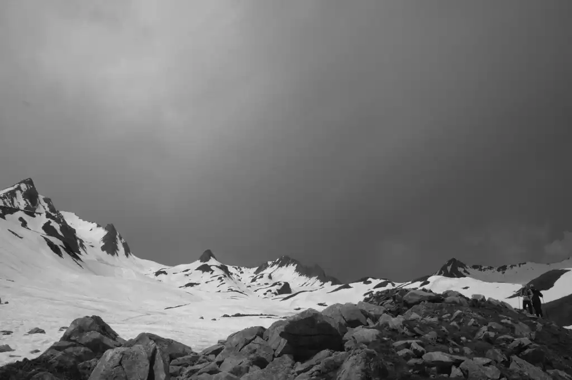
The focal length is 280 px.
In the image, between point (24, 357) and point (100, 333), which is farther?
point (100, 333)

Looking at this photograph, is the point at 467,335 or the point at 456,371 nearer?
the point at 456,371

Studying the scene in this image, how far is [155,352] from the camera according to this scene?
14.8 meters

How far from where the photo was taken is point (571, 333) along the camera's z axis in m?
20.8

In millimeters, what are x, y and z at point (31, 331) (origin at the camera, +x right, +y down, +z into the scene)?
(-21241, 11775, 23375)

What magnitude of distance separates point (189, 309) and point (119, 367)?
2629 inches

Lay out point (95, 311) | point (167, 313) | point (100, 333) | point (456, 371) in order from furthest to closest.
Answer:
point (167, 313)
point (95, 311)
point (100, 333)
point (456, 371)

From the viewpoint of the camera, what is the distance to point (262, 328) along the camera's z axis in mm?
20328

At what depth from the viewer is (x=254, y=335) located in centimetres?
1908

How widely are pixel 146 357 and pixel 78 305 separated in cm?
4239

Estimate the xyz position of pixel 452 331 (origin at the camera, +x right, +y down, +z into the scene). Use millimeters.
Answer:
(10998, 9372, 18531)

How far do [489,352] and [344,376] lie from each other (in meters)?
9.13

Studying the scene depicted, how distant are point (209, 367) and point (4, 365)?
37.1 ft

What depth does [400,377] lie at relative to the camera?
12320mm

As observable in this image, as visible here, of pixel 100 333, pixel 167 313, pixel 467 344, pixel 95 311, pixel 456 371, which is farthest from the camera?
pixel 167 313

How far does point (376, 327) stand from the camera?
18422 millimetres

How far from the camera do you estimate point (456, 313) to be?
20.9m

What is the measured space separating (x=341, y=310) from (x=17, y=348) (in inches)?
873

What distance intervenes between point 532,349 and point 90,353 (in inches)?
1045

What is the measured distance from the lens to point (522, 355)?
1528 centimetres

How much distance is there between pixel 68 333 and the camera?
63.2 ft

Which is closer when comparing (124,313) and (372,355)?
(372,355)

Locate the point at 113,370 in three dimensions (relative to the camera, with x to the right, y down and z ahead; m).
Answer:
(-7.90, 8.23, 12.80)
